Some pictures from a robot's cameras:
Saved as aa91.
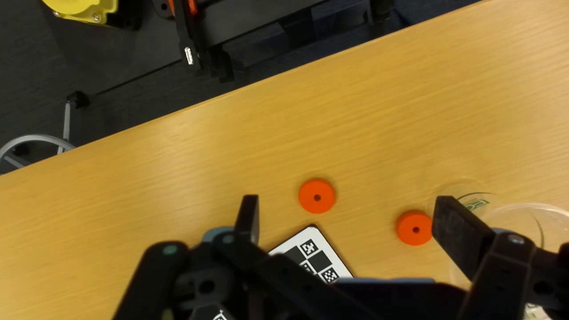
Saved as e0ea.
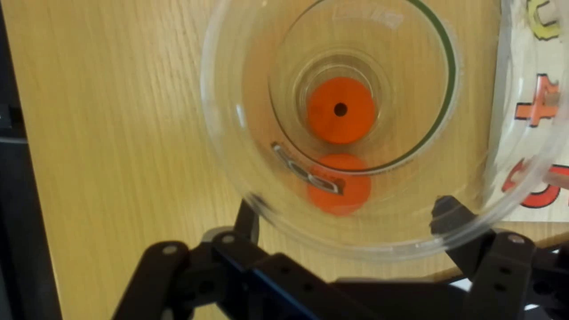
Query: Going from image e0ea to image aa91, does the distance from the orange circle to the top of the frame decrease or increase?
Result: Increase.
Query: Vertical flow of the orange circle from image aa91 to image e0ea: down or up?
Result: Up.
